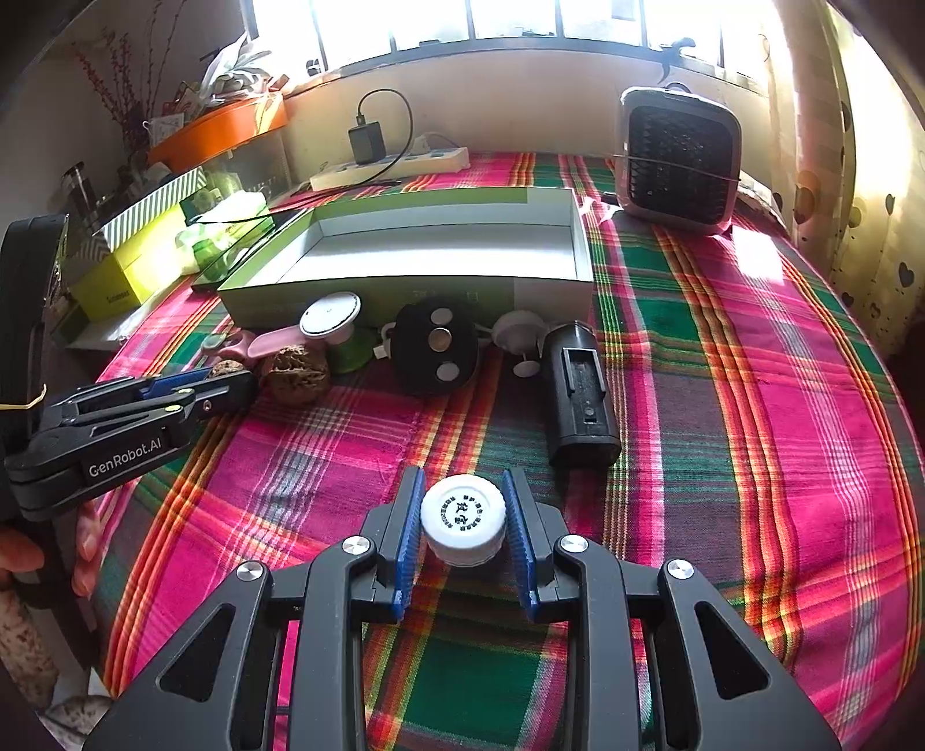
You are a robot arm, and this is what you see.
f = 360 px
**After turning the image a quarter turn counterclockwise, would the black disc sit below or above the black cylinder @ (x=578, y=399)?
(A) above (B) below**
(B)

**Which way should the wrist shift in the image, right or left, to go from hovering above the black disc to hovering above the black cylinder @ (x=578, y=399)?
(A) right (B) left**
(A)

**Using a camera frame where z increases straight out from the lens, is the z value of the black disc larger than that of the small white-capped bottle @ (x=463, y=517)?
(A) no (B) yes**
(B)

